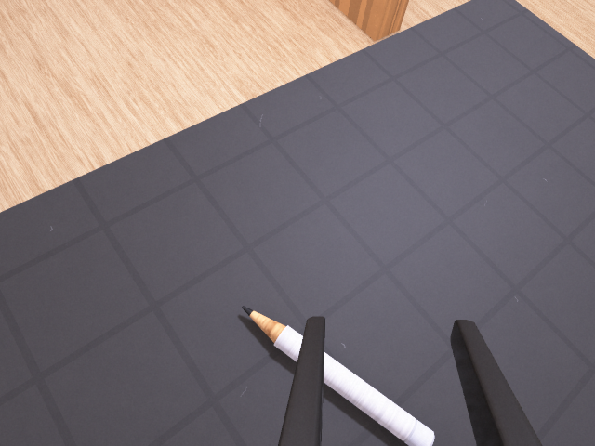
In terms of distance to the camera, between the spot at column 531, row 291 and the spot at column 242, row 425 the larger belongs to the spot at column 531, row 291.
The front-to-back separation from the pen at column 350, row 386 back to the spot at column 505, row 280 is 4 cm.
The distance from the camera to the spot at column 276, row 278 is 19 cm.
The estimated depth of the spot at column 28, row 307 from the camera is 18 cm.
The spot at column 424, row 268 sits 20 cm from the camera.
The estimated depth of the spot at column 29, row 324 from the camera is 18 cm.
The vector from the pen at column 350, row 386 to the spot at column 276, row 278 has a length of 6 cm.
